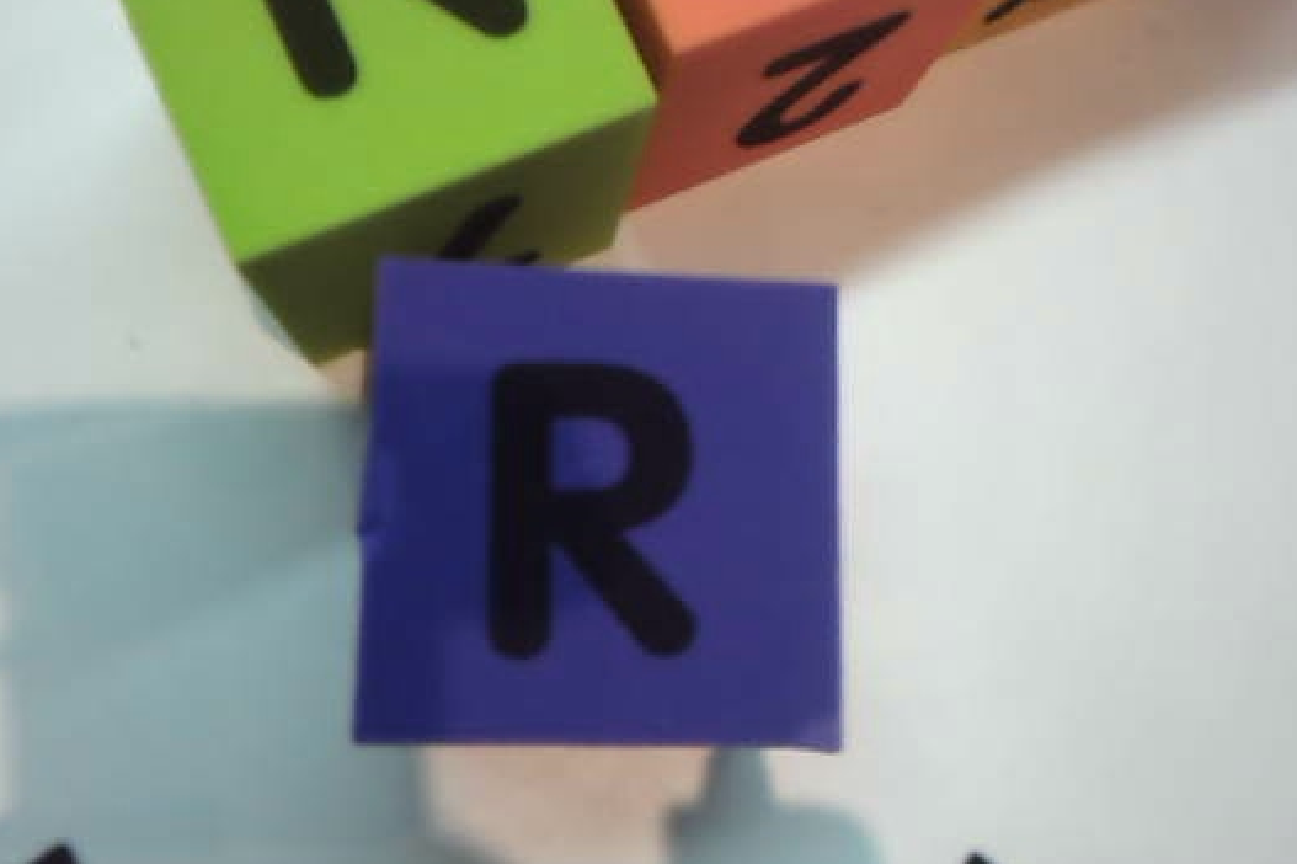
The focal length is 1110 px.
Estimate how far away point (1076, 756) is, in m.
0.171
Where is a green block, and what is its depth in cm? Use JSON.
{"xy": [387, 43], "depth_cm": 12.2}
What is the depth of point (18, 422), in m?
0.161
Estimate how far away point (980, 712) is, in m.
0.171
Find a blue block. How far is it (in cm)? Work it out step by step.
Position in the image: (599, 493)
Edge pixels: (366, 501), (836, 509)
Size in pixels = sqrt((836 - 366)**2 + (509 - 501)**2) = 470 px
Actual size ~ 5.0 cm
Depth = focal length * actual size / size in pixels = 1110 * 5.0 / 470 = 11.8 cm
